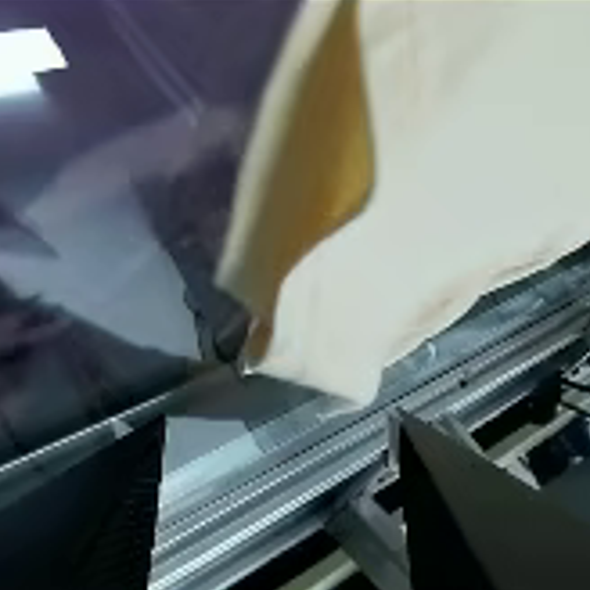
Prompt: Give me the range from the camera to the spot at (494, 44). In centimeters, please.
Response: Roughly 25.4 centimeters.

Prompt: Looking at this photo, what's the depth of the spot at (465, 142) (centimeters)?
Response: 27.5 centimeters or so.

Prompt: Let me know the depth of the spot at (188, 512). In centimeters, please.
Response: Roughly 40.4 centimeters.

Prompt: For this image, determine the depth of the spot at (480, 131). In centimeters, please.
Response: It's roughly 27.6 centimeters from the lens.

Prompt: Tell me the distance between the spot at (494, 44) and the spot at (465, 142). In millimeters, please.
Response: approx 32 millimeters

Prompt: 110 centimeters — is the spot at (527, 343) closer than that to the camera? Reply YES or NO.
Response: YES

